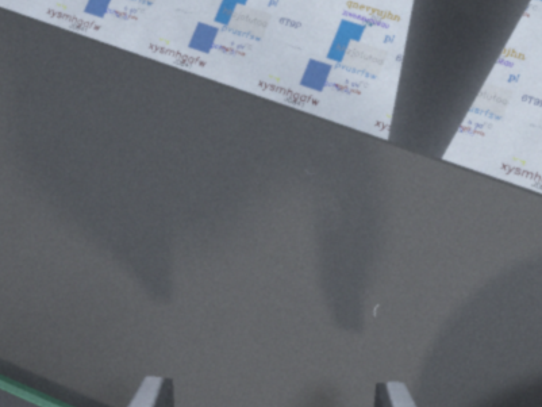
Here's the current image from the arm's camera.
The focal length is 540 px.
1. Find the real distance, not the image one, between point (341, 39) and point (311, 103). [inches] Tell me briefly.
The distance from point (341, 39) to point (311, 103) is 5.9 inches.
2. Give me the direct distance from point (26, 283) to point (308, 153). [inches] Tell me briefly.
The real-world distance between point (26, 283) and point (308, 153) is approximately 4.5 inches.
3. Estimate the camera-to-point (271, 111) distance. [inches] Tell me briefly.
Point (271, 111) has a depth from the camera of 7.7 inches.
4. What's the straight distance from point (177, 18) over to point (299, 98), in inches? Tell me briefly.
The direct distance between point (177, 18) and point (299, 98) works out to 13.1 inches.
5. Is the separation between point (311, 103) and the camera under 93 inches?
yes
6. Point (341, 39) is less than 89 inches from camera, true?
yes
